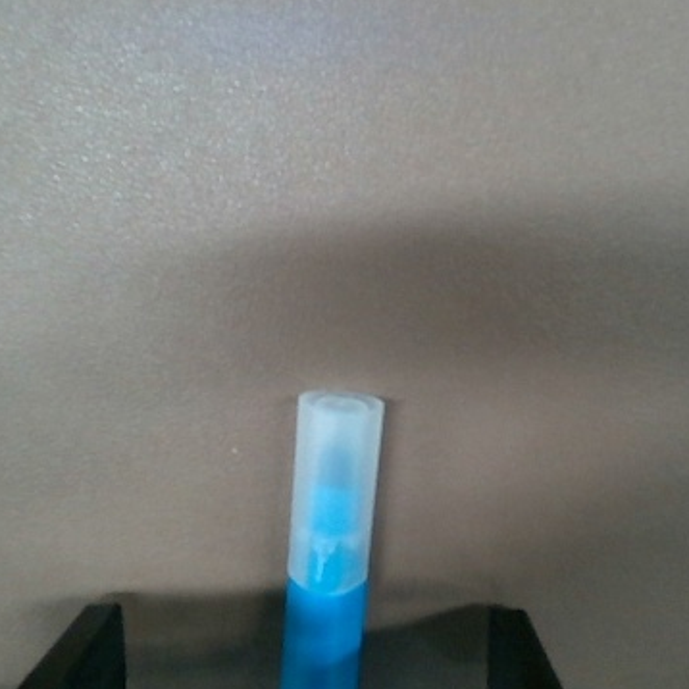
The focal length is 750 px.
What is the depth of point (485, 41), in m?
0.129
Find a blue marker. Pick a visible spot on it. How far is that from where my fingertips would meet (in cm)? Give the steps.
Where the fingertips would meet: at (313, 636), depth ~ 16.4 cm
Blue marker: at (324, 653), depth ~ 14.2 cm
Ahead = object depth - fingertip depth = 14.2 - 16.4 = -2.2 cm
Right of the fingertips ~ 0.3 cm
Down from the fingertips ~ -0.5 cm
Distance = sqrt(ahead**2 + right**2 + down**2) = sqrt((-2.2)**2 + 0.3**2 + (-0.5)**2) = 2.3 cm
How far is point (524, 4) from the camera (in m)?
0.127
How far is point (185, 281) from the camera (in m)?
0.139
